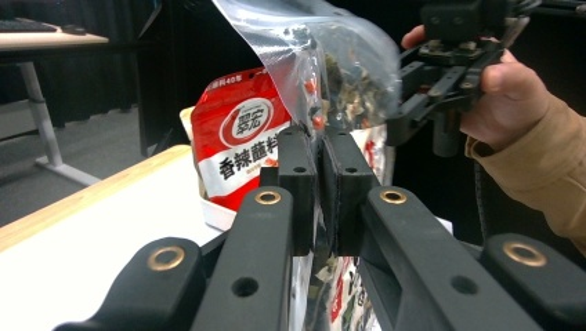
Comparing pixel <536, 99> with pixel <162, 72>, the object at greater depth is pixel <162, 72>.
The scene depth at pixel <42, 166> is 1.66 meters.
Pixel <96, 61> sits 2.14 meters from the camera.
Out of pixel <83, 275> and pixel <364, 232>, closest to the camera is pixel <364, 232>.
The range from the camera to pixel <20, 104> is 1.44 meters.
